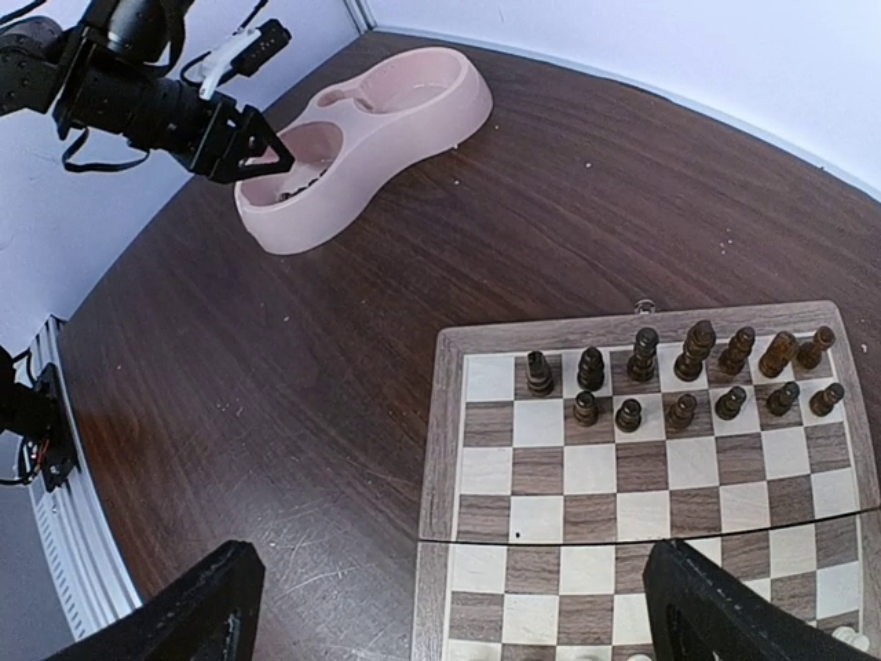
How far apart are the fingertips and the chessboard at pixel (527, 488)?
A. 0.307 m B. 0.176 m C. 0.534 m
B
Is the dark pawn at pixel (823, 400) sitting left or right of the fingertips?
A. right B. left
A
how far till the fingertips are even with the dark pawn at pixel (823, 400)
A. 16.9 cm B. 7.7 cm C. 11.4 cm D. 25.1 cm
C
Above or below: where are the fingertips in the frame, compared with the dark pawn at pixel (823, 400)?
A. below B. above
A
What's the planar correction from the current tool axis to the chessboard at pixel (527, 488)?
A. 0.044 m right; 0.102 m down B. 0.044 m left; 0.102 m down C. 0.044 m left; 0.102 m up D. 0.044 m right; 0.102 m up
A
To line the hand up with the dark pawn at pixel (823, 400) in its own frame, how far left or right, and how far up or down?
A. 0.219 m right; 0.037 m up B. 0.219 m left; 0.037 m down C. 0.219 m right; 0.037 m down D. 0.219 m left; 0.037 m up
C
